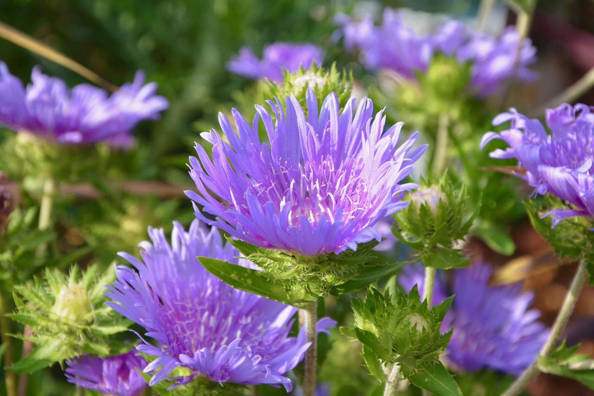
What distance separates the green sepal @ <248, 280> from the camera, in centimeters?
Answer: 26.2 cm.
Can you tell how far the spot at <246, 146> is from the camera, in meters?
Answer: 0.265 m.
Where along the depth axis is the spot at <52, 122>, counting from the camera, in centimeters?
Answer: 39.0 cm.
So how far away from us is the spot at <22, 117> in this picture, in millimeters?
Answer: 384 mm.
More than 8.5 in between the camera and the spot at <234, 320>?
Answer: Yes.
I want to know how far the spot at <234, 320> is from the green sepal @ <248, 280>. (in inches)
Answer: 1.4 in.
